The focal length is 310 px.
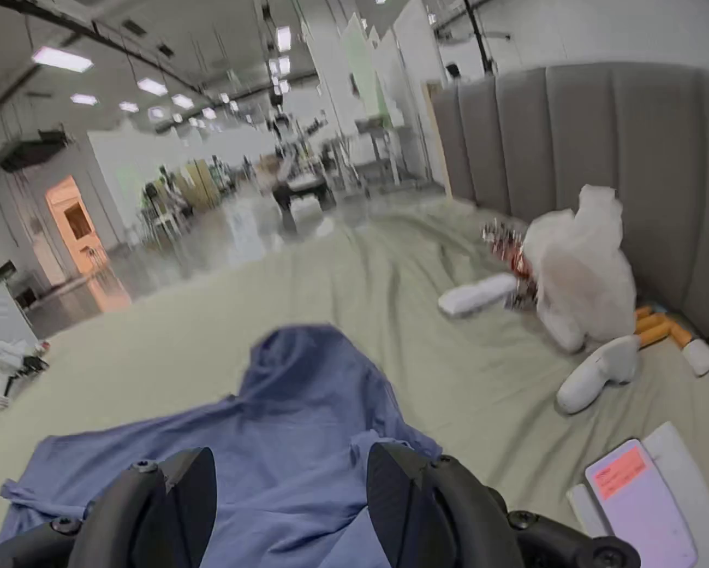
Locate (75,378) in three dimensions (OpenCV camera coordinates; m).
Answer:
(-0.685, 0.226, 0.525)

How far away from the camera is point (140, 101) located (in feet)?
17.90

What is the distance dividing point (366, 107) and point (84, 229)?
22.222 feet

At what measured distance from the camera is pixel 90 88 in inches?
188.17

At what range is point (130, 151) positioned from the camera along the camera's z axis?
579.4 centimetres

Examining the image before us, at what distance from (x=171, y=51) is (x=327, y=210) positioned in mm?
6961

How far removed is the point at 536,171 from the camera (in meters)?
0.58

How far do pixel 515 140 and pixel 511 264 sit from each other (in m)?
0.30

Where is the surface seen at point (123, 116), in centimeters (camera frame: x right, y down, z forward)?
(-532.8, -431.2, 540.7)

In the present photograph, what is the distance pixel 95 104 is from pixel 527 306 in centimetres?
916.8

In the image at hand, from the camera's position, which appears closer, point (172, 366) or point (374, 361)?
point (374, 361)

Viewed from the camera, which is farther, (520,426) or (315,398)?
(315,398)

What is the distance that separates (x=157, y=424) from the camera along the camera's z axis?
35.9cm

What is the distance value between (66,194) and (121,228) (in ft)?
5.89

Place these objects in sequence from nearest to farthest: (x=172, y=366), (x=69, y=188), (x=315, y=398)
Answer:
(x=315, y=398) < (x=172, y=366) < (x=69, y=188)

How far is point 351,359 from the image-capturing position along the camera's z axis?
0.39 m

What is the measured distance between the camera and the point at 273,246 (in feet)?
9.36

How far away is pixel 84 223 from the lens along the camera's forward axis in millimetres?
5348

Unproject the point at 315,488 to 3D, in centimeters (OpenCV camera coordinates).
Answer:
(-3.0, 19.0, 24.7)

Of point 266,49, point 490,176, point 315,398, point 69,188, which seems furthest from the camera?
point 266,49

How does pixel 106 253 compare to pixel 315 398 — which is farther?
pixel 106 253

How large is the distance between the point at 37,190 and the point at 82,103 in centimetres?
252.0

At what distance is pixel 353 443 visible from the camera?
0.28 metres
